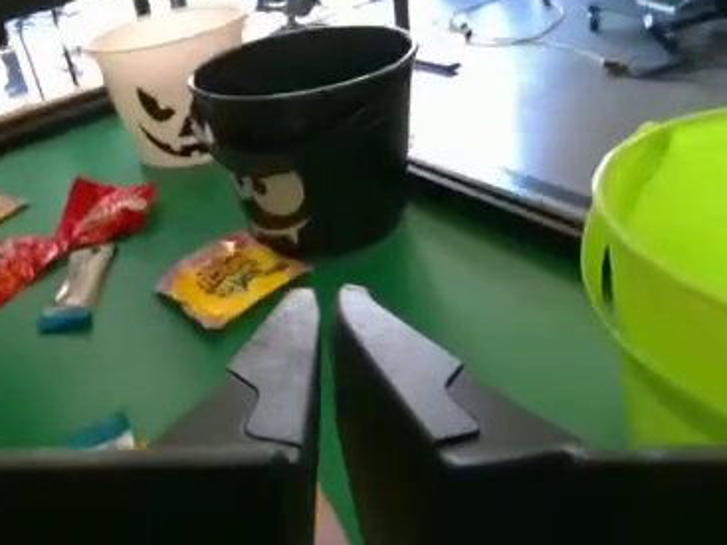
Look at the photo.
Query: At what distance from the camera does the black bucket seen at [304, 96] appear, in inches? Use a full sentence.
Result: The depth of the black bucket seen at [304, 96] is 13.8 inches.
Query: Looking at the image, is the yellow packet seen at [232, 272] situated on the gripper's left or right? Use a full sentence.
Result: Horizontally, the yellow packet seen at [232, 272] is offset from the gripper to the left.
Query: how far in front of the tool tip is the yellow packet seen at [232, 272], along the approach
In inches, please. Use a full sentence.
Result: Only counting the approach direction, the yellow packet seen at [232, 272] is forward of the fingertip plane by 10.5 inches.
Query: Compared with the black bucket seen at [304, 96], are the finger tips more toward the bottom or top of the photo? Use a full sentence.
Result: The finger tips are closer to the bottom edge than the black bucket seen at [304, 96].
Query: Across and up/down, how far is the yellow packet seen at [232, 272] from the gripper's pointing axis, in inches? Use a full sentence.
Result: The in-plane displacement from the gripper axis to the yellow packet seen at [232, 272] amounts to 1.4 inches to the left and 4.9 inches down.
